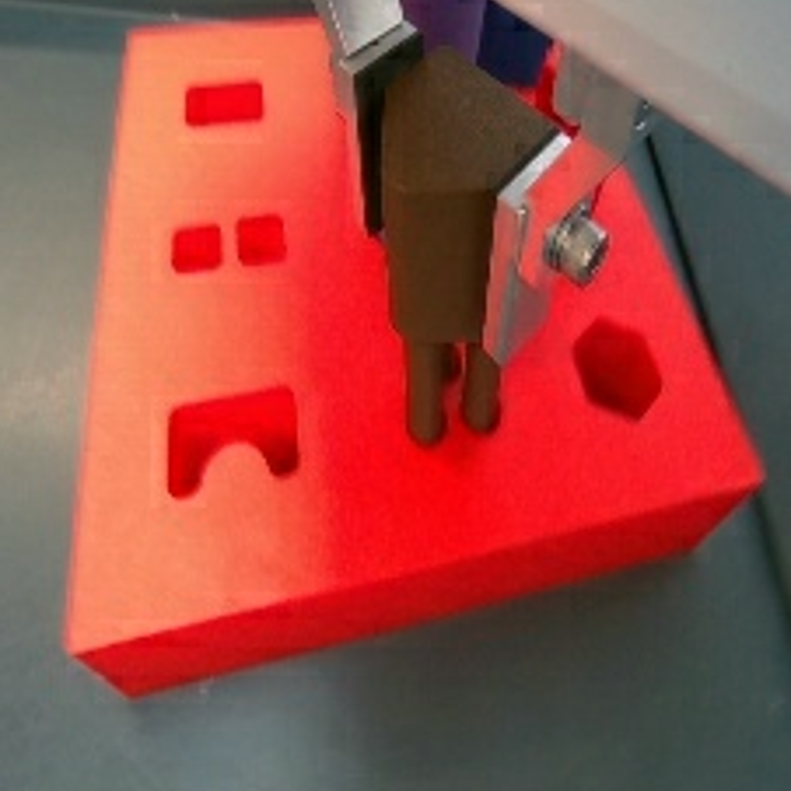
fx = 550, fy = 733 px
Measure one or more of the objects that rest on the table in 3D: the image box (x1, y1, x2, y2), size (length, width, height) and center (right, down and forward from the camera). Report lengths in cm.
1. red shape sorter board: [66, 21, 760, 696], [23.0, 22.6, 5.0], [-0.3, -4.5, 24.9] cm

